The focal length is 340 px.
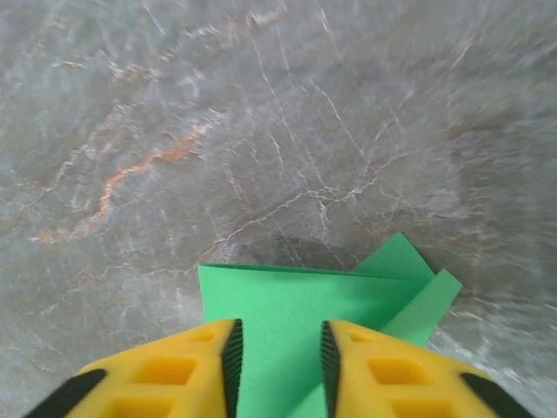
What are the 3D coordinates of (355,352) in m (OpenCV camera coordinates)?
(0.015, 0.031, 0.071)

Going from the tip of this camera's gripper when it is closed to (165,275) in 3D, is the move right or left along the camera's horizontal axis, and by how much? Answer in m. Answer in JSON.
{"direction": "left", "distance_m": 0.057}

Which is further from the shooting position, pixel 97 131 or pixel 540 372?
pixel 97 131

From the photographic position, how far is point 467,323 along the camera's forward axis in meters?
0.099

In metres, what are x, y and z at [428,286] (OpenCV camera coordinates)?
(0.044, 0.024, 0.102)

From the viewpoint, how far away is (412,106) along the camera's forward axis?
0.099 meters

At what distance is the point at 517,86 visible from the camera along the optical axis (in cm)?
8.6

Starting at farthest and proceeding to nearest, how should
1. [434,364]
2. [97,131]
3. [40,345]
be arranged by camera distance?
1. [40,345]
2. [97,131]
3. [434,364]

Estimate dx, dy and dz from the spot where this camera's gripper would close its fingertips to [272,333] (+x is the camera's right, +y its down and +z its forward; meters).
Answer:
(-0.004, 0.012, 0.032)

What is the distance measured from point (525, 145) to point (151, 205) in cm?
14.8

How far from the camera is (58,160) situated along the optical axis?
0.202 metres

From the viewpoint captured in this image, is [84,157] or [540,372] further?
[84,157]

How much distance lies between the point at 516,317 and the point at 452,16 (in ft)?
0.275

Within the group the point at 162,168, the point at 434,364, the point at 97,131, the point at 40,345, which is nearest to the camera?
the point at 434,364

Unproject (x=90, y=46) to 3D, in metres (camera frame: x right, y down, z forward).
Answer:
(-0.098, -0.081, 0.172)

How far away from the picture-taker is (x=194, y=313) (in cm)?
15.9

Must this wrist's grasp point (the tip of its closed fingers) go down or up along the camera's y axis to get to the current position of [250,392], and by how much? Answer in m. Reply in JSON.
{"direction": "down", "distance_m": 0.040}

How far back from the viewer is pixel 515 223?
90mm

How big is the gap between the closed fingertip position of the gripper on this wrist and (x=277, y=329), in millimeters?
32

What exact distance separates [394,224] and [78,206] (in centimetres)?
17.9

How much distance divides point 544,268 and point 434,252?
27mm

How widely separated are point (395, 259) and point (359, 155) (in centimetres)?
3.5

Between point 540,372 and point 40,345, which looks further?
point 40,345

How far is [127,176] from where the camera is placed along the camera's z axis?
17.0 centimetres

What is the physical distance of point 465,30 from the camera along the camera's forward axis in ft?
0.294

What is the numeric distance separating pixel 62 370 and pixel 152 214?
0.164m

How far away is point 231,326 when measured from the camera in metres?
0.083
